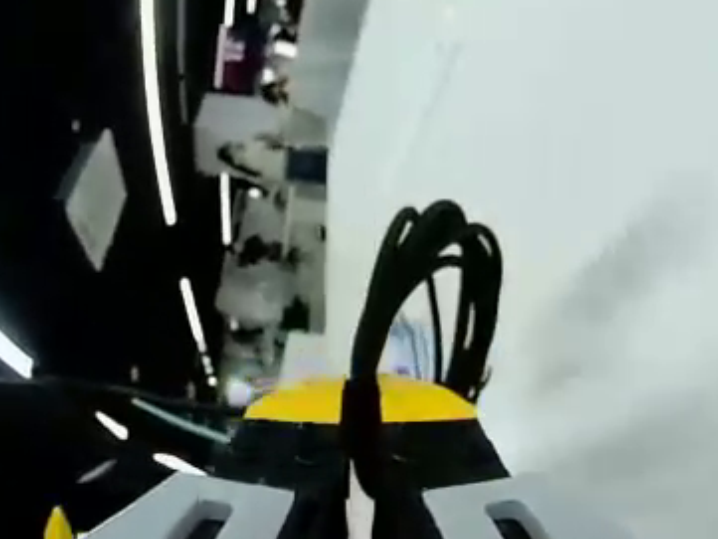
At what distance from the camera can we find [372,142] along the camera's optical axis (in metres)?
0.74

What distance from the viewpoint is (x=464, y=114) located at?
360 mm

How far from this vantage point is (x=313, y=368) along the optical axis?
227.1 cm

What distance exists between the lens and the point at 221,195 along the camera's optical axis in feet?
15.75

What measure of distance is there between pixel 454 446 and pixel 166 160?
16.320 feet

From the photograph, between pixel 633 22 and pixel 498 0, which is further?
pixel 498 0

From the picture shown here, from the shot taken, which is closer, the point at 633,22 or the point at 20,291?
the point at 633,22

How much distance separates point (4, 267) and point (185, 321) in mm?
2986

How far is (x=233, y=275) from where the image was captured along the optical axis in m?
5.06

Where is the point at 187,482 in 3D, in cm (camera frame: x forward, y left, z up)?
(6.4, 2.9, -3.9)

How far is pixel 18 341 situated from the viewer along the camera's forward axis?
2208 mm

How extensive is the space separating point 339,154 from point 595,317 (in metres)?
1.09

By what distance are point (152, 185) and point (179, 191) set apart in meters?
0.41

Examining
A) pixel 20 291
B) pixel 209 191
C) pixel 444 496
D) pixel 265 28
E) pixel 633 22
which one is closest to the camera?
pixel 444 496

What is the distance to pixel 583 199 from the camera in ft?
0.67

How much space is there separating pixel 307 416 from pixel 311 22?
1141 millimetres

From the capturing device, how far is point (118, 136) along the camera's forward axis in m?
3.37

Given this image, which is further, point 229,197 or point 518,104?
point 229,197

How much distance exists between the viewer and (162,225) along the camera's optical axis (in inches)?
184.99

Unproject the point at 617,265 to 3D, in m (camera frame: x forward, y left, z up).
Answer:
(0.178, -0.125, -0.004)

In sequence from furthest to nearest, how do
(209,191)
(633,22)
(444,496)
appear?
(209,191) → (633,22) → (444,496)

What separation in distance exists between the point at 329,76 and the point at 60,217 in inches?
110.05

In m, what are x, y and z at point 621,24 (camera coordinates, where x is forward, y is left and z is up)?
(0.160, -0.139, 0.118)
